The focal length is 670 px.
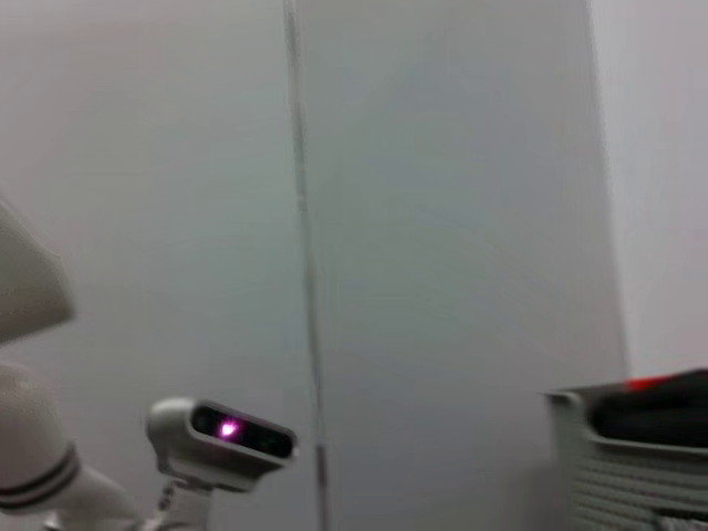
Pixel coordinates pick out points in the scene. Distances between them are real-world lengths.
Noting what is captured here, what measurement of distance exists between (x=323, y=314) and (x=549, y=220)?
313mm

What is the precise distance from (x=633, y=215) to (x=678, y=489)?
1.463 ft

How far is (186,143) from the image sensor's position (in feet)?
2.420

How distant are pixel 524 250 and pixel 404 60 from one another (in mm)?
273

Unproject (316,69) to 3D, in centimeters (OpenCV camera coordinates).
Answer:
(-5.1, -23.0, 77.4)

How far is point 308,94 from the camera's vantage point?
769 millimetres

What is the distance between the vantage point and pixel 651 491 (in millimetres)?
495

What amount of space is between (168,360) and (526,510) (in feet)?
1.473

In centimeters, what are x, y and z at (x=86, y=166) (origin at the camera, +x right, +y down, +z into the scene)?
(-29.1, -10.8, 71.6)

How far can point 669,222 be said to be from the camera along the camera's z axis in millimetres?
792

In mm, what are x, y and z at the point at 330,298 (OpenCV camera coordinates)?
(-35, 34, 752)

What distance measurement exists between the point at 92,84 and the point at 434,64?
1.277 feet

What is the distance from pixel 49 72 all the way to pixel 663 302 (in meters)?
0.741

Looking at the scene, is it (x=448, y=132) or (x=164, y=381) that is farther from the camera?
(x=448, y=132)

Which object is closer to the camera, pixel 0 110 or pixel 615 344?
pixel 0 110

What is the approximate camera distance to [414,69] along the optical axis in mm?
803

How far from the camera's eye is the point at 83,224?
708 millimetres

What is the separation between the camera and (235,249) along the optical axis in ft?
2.408

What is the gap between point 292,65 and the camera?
2.527ft

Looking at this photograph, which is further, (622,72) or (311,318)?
(622,72)

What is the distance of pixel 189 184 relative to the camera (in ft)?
2.404
